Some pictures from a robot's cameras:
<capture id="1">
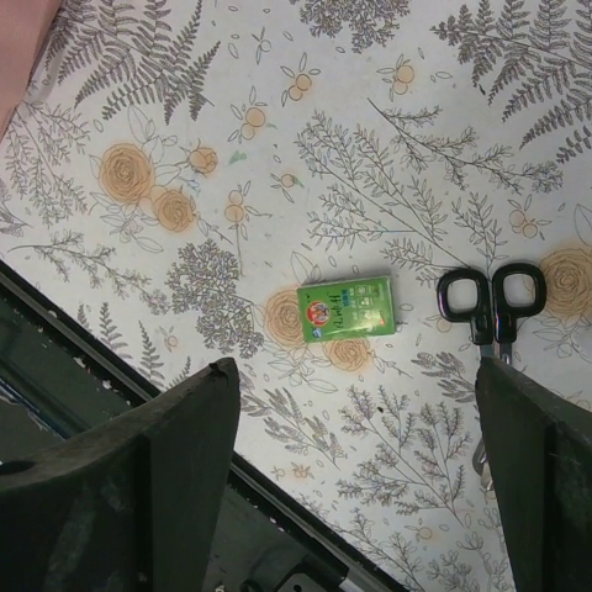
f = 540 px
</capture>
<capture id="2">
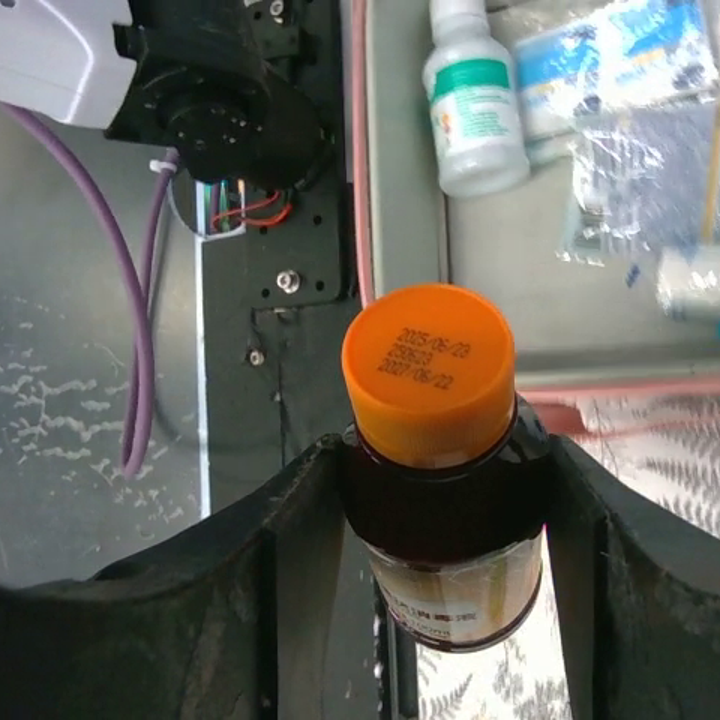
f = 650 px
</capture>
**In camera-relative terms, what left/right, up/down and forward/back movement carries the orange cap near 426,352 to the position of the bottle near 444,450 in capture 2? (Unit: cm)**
right: 0.3 cm, then down: 1.7 cm, then forward: 0.1 cm

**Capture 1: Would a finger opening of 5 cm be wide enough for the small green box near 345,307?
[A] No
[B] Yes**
[B] Yes

